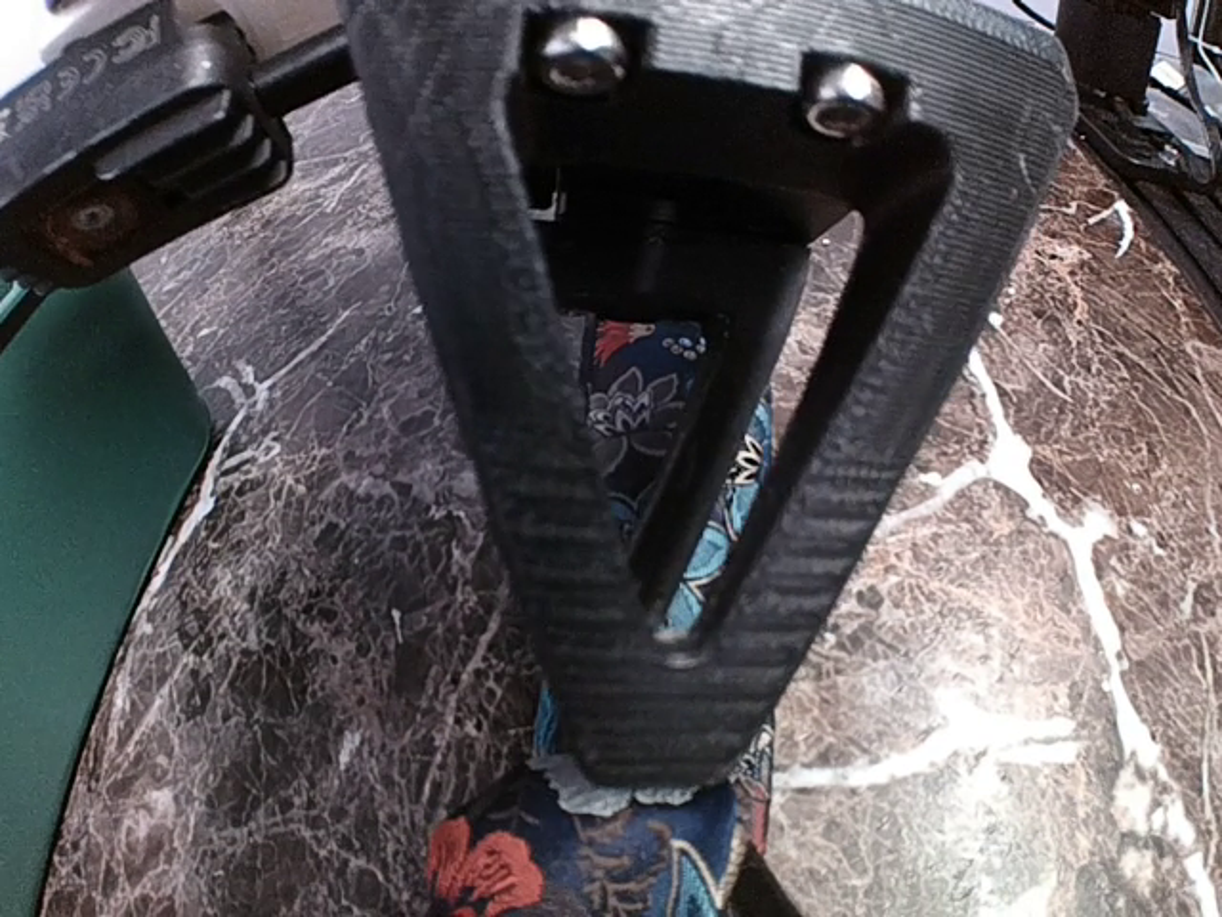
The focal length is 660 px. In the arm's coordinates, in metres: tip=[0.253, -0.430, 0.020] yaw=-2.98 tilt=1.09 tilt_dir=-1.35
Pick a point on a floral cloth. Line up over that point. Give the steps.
Floral cloth: pixel (554, 841)
Spot straight below the gripper: (610, 808)
Error right in the image ≈ -0.003 m
Error up in the image ≈ -0.008 m
Image right, in the arm's axes = (cos(yaw), sin(yaw)) = (cos(-2.98), sin(-2.98)) = (-0.987, -0.161)
Image up, in the arm's axes = (-sin(yaw), cos(yaw)) = (0.161, -0.987)
Move = error right × image right + error up × image up = -0.003 × (-0.987, -0.161) + (-0.008) × (0.161, -0.987) = (0.002, 0.008) m
Goal = tip + move = (0.253, -0.430) + (0.002, 0.008) = (0.255, -0.422) m
Distance to move = √(0.002² + 0.008²) = 0.008 m
Lined up before the move (within 0.02 m)? 0.008 < 0.02, so yes
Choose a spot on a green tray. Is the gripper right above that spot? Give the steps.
Green tray: pixel (104, 419)
Spot straight below the gripper: (610, 808)
Error right in the image ≈ -0.120 m
Error up in the image ≈ 0.075 m
Image right, in the arm's axes = (cos(yaw), sin(yaw)) = (cos(-2.98), sin(-2.98)) = (-0.987, -0.161)
Image up, in the arm's axes = (-sin(yaw), cos(yaw)) = (0.161, -0.987)
Move = error right × image right + error up × image up = -0.120 × (-0.987, -0.161) + 0.075 × (0.161, -0.987) = (0.131, -0.055) m
Goal = tip + move = (0.253, -0.430) + (0.131, -0.055) = (0.384, -0.485) m
Distance to move = √(0.131² + (-0.055)²) = 0.142 m
Lined up (within 0.02 m)? 0.142 ≥ 0.02, so no
